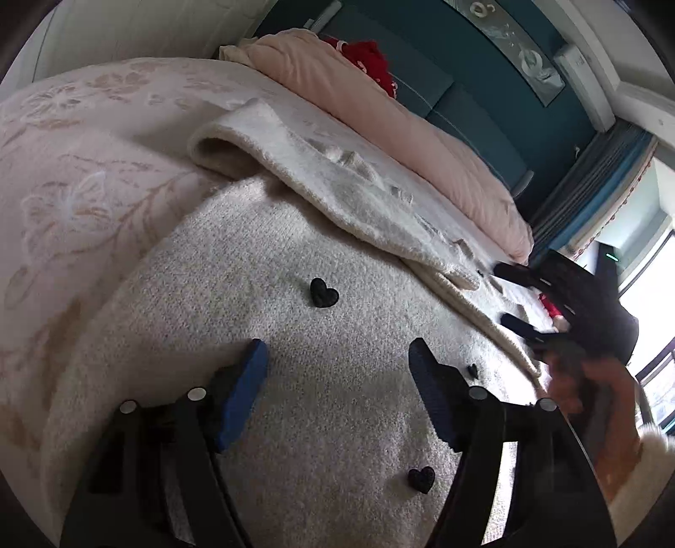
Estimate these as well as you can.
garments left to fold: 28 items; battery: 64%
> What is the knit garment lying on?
The bed.
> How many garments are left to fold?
There are 28 items left to fold.
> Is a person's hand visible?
Yes, on the right.
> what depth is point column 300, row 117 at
It's roughly 433 mm from the lens.
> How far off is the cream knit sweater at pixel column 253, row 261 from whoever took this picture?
Looks like 136 mm.
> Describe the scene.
A light knit garment with small black hearts lies on a bed with a pale floral cover, and a pink quilt is bunched up behind it. Black gripper fingers reach in from the bottom, and a hand on the right holds another black device. A teal wall, curtains and a bright window are in the background.
